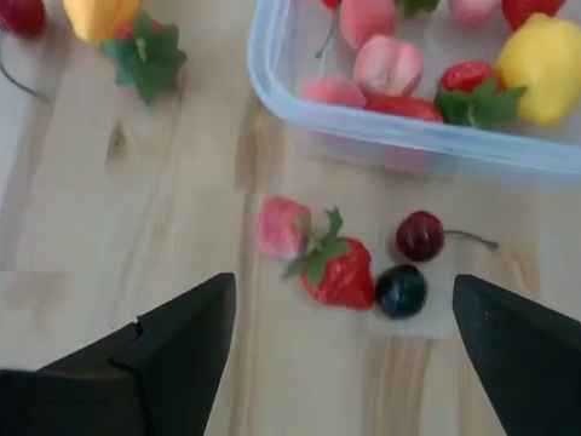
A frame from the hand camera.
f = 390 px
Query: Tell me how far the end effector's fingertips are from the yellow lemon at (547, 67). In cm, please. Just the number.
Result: 14.9
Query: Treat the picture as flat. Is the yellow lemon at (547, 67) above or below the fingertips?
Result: Above
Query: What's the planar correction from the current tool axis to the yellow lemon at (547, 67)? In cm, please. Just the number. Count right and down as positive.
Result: (9.7, -6.1)
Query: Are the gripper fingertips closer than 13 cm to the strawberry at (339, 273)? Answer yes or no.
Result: Yes
